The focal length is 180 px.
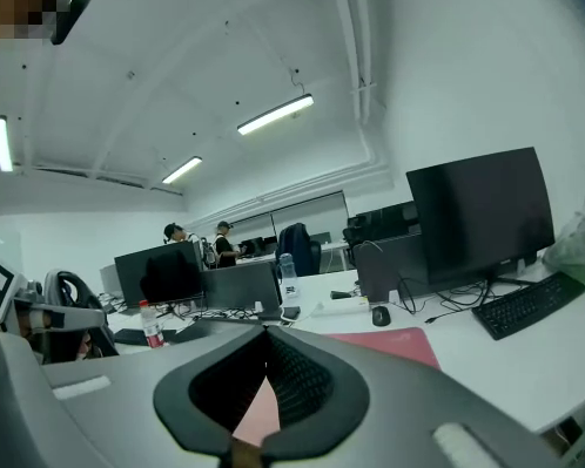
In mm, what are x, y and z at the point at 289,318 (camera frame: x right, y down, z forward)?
(-6, 351, 687)

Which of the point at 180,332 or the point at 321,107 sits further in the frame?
the point at 321,107

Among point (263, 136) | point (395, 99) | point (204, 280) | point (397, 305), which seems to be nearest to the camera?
point (397, 305)

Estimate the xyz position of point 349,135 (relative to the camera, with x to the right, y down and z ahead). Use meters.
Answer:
(1.122, -1.871, 3.107)

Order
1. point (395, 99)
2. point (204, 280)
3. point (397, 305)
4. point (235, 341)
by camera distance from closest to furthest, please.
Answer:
point (235, 341) → point (397, 305) → point (204, 280) → point (395, 99)

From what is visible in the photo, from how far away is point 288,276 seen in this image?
95.9cm

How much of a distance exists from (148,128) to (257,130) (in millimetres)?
2053

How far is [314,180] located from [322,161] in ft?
1.513

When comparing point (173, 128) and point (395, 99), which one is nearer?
point (395, 99)

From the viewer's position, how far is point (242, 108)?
259.7 cm

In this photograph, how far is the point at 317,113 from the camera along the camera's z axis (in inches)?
117.60

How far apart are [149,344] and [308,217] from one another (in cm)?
374.7

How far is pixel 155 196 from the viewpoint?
3843 mm

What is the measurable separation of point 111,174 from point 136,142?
1.282 metres

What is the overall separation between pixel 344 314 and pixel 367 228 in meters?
2.205

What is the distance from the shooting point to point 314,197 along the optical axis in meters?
3.903

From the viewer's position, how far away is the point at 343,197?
3.717m

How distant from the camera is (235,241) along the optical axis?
471.2 centimetres

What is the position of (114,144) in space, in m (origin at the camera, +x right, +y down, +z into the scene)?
(-3.213, -1.723, 2.071)

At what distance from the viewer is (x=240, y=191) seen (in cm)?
399.6

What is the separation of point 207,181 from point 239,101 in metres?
2.532

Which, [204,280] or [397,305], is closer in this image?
[397,305]

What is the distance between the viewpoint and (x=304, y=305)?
82.5 cm
